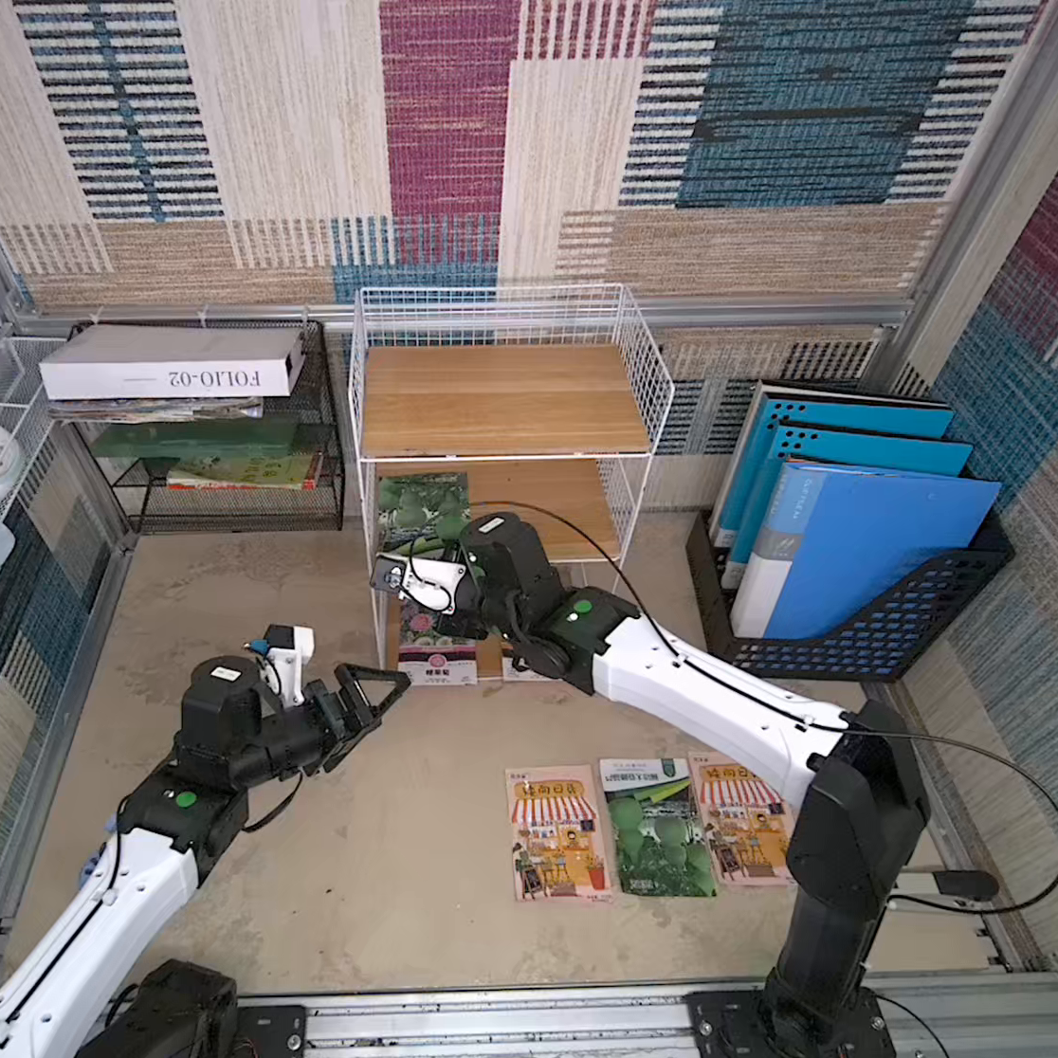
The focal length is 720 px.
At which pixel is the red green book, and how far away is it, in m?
(249, 471), 1.023 m
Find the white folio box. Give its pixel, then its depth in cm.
(270, 357), 80.3 cm
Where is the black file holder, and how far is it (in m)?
(870, 645), 0.958 m
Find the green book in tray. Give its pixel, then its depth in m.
(201, 439), 0.971 m
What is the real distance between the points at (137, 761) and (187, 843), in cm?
46.8
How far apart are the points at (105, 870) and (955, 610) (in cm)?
98.0
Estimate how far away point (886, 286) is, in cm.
95.5
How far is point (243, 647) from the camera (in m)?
1.08
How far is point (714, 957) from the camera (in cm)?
80.7
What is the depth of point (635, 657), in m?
0.56
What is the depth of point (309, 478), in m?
1.02
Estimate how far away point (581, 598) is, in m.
0.63
